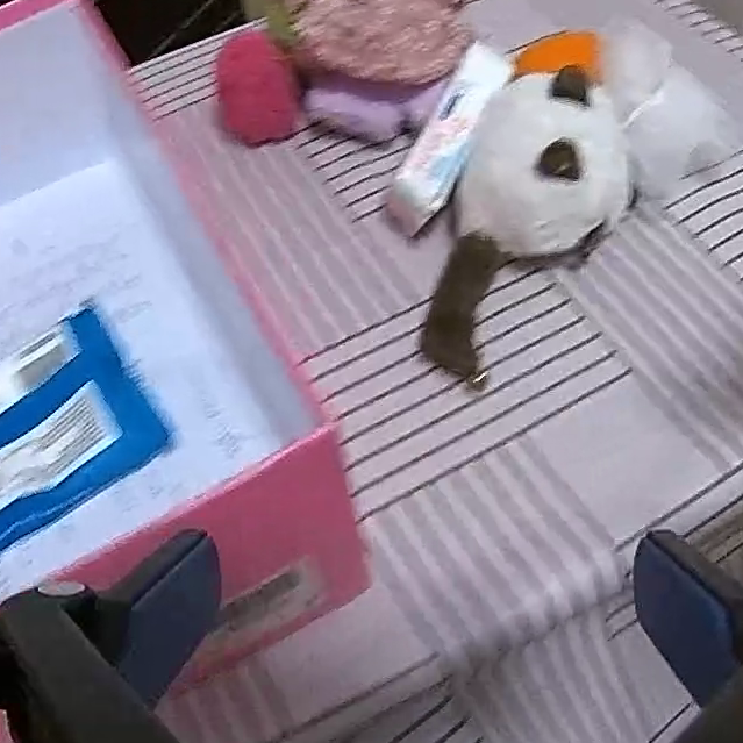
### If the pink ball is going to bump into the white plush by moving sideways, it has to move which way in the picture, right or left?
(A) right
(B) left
(A) right

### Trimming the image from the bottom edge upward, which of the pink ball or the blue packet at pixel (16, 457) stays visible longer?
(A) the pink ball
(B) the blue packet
(A) the pink ball

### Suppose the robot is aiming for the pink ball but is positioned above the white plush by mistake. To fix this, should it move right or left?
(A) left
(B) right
(A) left

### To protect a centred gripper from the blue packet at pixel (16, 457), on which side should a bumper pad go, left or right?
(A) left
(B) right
(A) left

